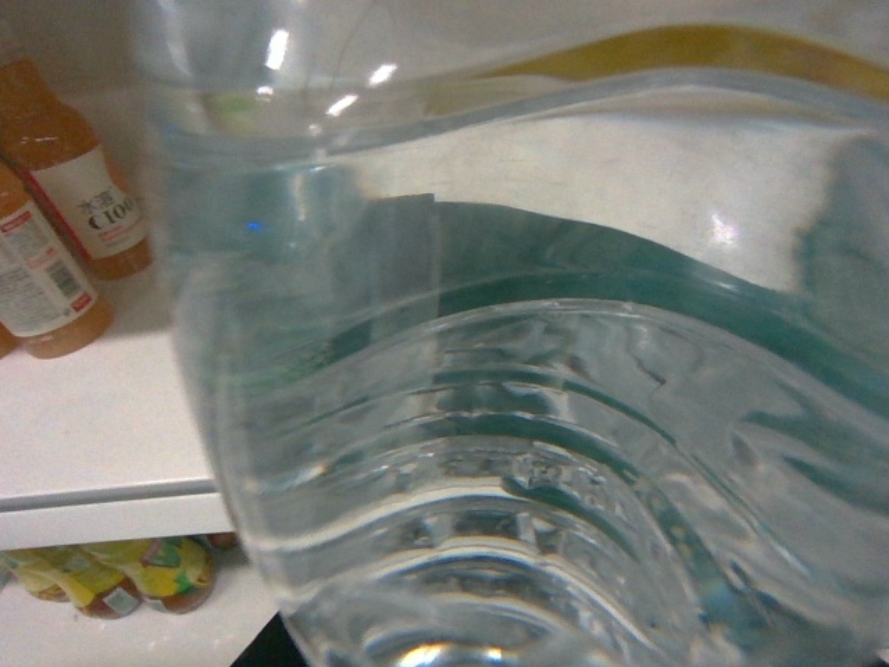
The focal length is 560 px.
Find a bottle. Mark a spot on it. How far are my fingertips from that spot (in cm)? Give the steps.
Where the fingertips would meet: at (506, 472), depth ≈ 10.1 cm
Bottle: at (47, 138), depth ≈ 41.1 cm
Forward = object depth − fingertip depth = 41.1 − 10.1 = 31.0 cm
Right of the fingertips ≈ -31.7 cm
Down from the fingertips ≈ -18.0 cm
Straight-line distance = √(forward² + right² + down²) = √(31.0² + (-31.7)² + (-18.0)²) = 47.9 cm
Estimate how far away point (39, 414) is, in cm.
37.0
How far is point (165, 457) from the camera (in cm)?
32.2
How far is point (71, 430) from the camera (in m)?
0.354
